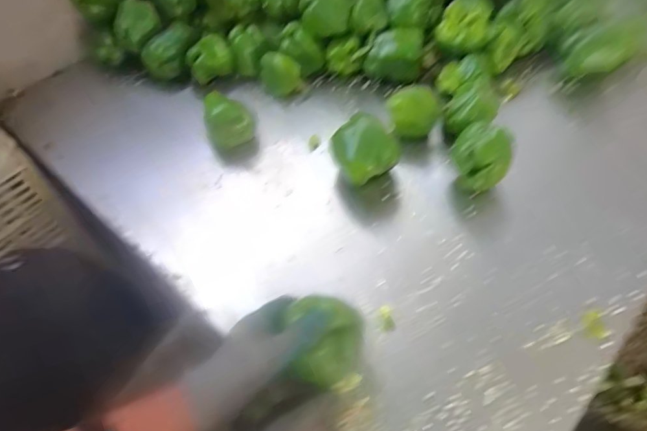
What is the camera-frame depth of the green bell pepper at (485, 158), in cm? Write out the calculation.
Opposite edges: (480, 122), (480, 193)
True size across the line of sight ~ 11.1 cm
Apparent size = 193 - 122 = 71 px
Focal length ~ 440 px
Distance = focal length * true size / apparent size = 440 * 11.1 / 71 = 68.8 cm
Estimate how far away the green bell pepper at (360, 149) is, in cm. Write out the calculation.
Opposite edges: (343, 124), (383, 174)
True size across the line of sight ~ 10.2 cm
Apparent size = sqrt((383 - 343)**2 + (174 - 124)**2) = 64 px
Distance = focal length * true size / apparent size = 440 * 10.2 / 64 = 70.1 cm
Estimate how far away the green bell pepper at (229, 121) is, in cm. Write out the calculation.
Opposite edges: (221, 93), (221, 153)
True size across the line of sight ~ 10.5 cm
Apparent size = 153 - 93 = 60 px
Distance = focal length * true size / apparent size = 440 * 10.5 / 60 = 77.0 cm
